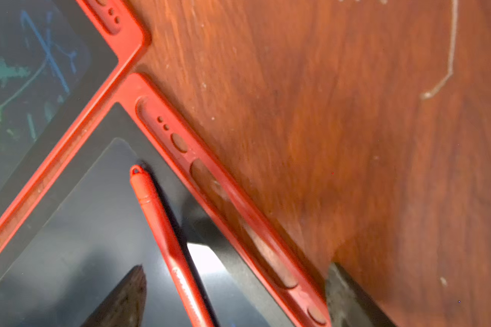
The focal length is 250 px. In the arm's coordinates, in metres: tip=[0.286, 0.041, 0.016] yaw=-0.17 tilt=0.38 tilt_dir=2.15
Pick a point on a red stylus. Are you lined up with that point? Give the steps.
Red stylus: at (175, 259)
Spot straight below the gripper: (245, 270)
Offset right in the picture ≈ -0.029 m
Offset up in the picture ≈ 0.001 m
Picture right, in the arm's axes = (cos(yaw), sin(yaw)) = (cos(-0.17), sin(-0.17)) = (0.986, -0.169)
Picture up, in the arm's axes = (-sin(yaw), cos(yaw)) = (0.169, 0.986)
Move = offset right × picture right + offset up × picture up = -0.029 × (0.986, -0.169) + 0.001 × (0.169, 0.986) = (-0.028, 0.006) m
Goal = tip + move = (0.286, 0.041) + (-0.028, 0.006) = (0.258, 0.047) m
Length of the move = √((-0.028)² + 0.006²) = 0.029 m
Lined up (within 0.02 m)? 0.029 ≥ 0.02, so no
